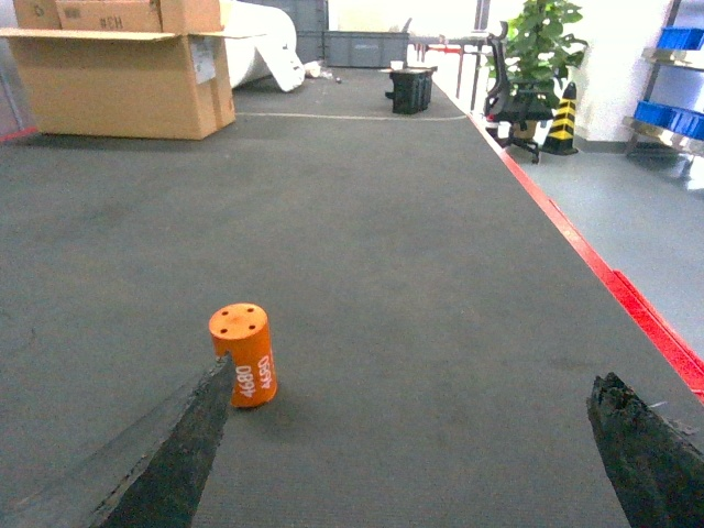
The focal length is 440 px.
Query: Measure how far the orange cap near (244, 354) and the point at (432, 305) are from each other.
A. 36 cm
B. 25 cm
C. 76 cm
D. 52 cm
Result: B
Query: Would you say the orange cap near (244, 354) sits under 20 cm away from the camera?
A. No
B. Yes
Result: A
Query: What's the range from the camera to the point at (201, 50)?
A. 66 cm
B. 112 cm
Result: B
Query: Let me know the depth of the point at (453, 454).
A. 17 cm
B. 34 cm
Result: B
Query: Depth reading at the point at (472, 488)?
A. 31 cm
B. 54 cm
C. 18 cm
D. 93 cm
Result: A
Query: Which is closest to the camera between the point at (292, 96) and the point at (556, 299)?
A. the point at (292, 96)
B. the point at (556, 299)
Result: B
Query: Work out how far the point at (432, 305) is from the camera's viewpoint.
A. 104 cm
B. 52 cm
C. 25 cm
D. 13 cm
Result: B
